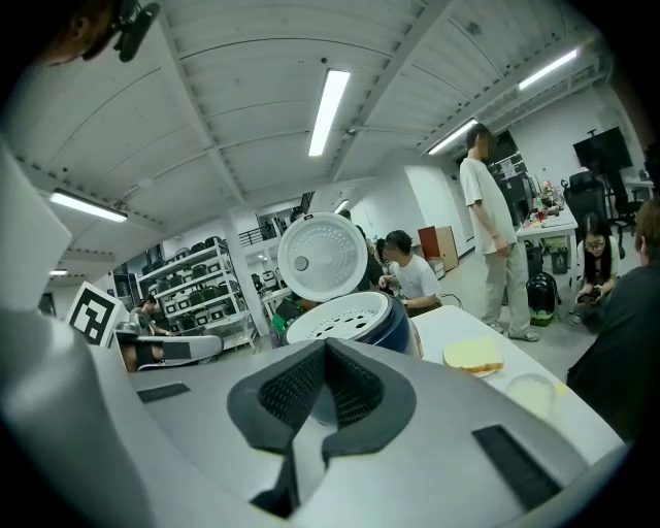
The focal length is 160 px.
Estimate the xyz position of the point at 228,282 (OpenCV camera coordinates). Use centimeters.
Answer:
(-165.8, 34.6, 236.0)

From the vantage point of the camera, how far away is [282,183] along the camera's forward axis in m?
3.102

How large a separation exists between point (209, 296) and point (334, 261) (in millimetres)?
2933

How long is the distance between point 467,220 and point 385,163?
2.648 metres

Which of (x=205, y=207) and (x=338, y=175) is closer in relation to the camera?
(x=205, y=207)

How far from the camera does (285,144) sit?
2010 millimetres

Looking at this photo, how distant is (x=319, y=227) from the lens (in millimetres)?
464

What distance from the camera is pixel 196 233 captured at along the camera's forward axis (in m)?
3.477

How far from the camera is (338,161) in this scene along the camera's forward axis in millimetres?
2755

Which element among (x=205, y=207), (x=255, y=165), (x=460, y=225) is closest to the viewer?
(x=255, y=165)

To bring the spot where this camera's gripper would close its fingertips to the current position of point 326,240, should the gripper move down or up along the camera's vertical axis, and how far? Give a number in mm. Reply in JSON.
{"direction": "up", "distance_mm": 115}

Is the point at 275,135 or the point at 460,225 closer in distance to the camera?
the point at 275,135

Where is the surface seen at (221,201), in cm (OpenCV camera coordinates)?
(-220.0, -124.8, 276.7)

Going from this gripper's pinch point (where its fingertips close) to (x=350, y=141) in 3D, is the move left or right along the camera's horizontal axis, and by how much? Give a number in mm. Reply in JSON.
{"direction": "right", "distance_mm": 388}

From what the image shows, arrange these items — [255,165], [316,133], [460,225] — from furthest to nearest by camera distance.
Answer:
[460,225], [255,165], [316,133]

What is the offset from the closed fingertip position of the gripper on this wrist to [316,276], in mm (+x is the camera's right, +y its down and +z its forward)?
(-26, -7, 356)

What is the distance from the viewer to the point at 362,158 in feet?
9.763

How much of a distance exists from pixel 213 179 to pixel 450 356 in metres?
3.235

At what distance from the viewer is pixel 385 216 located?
3.825m

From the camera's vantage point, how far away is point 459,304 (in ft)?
5.235

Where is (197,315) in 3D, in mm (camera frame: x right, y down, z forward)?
(-2432, 1007, 2349)

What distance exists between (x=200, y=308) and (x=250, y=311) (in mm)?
955

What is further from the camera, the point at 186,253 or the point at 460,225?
the point at 460,225

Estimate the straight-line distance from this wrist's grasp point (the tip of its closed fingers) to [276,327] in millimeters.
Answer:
1084

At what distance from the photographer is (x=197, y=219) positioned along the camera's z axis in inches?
103.92

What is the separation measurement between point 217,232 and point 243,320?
251.3 cm

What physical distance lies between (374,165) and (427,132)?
1.432 metres
